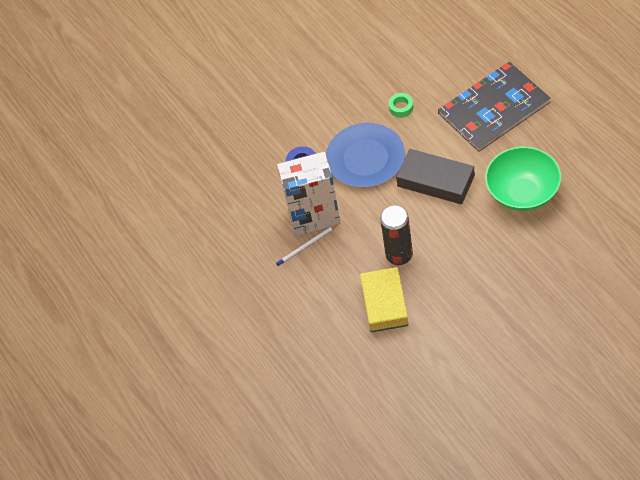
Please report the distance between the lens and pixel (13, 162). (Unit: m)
3.12 m.
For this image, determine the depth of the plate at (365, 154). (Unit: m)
3.02 m.
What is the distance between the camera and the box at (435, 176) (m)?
2.93 m.
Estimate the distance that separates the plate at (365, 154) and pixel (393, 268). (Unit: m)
0.30 m.
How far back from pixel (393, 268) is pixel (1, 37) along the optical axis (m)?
0.48 m.
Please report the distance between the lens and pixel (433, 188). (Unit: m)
2.92 m.
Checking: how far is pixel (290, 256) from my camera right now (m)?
2.90 m.
